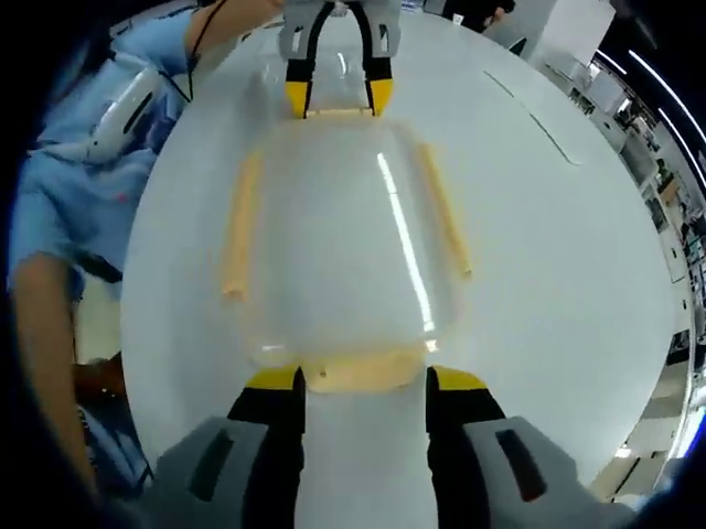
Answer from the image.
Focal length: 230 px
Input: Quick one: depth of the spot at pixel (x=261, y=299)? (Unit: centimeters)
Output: The camera is 13.1cm from the spot at pixel (x=261, y=299).
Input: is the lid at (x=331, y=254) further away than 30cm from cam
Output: no
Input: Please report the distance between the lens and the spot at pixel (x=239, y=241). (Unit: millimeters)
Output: It's 142mm away.
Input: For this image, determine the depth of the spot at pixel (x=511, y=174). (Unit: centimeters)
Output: It's roughly 19.0cm from the lens.
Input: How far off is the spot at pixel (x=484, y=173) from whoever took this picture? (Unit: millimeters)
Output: Maybe 185mm.
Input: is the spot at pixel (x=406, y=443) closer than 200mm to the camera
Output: yes
